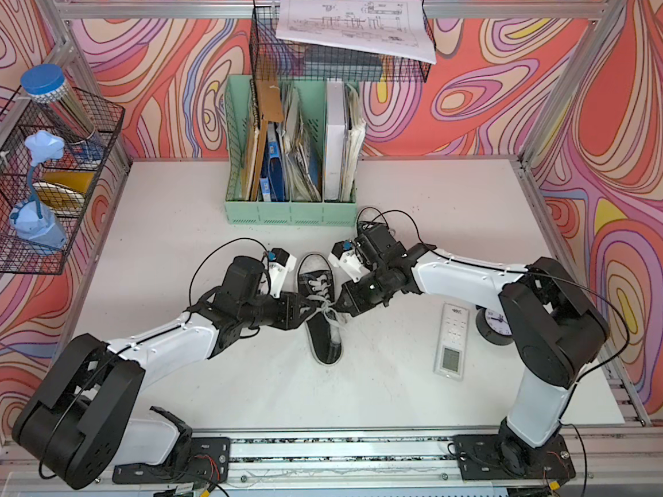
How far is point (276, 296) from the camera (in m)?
0.79
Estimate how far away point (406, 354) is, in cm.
87.4
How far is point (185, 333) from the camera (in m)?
0.57
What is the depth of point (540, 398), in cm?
56.6
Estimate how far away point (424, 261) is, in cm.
66.5
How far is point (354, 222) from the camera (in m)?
1.06
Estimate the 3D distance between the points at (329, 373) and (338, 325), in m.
0.10
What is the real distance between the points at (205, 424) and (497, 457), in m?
0.54
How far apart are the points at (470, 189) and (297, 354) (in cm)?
65.3
